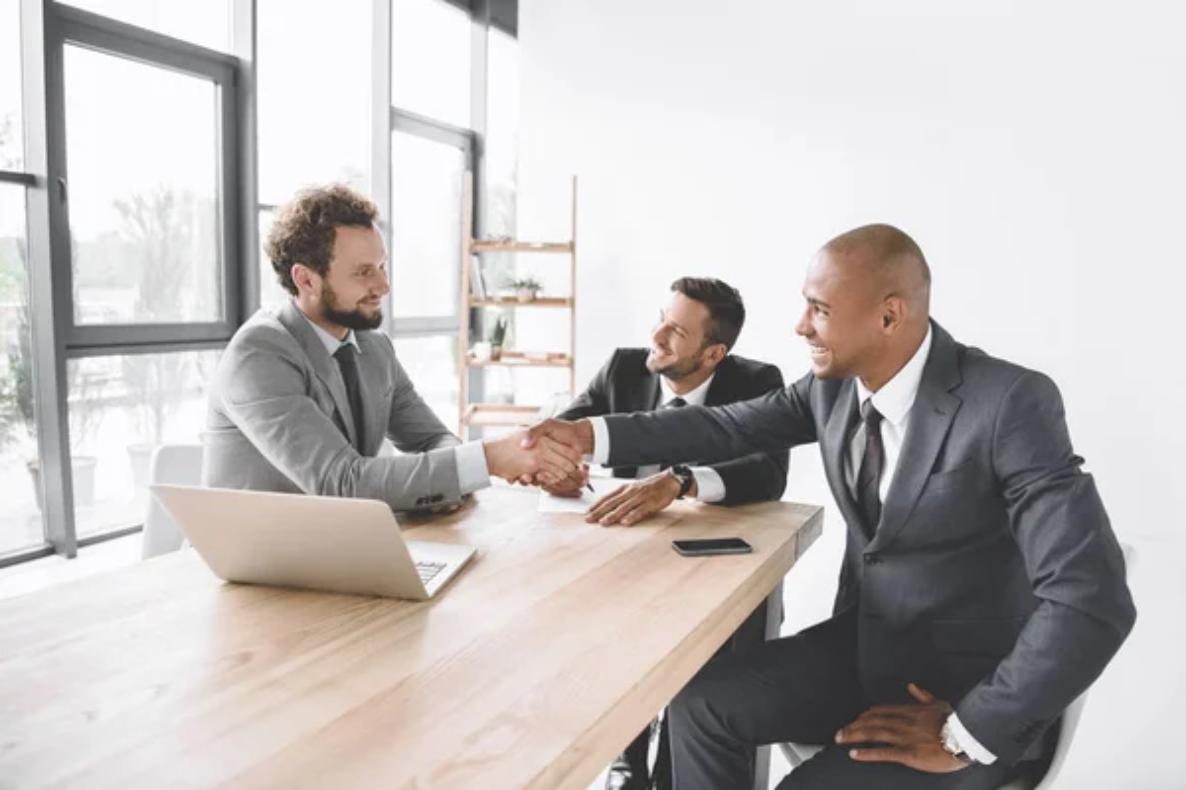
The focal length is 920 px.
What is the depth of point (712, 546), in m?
1.631
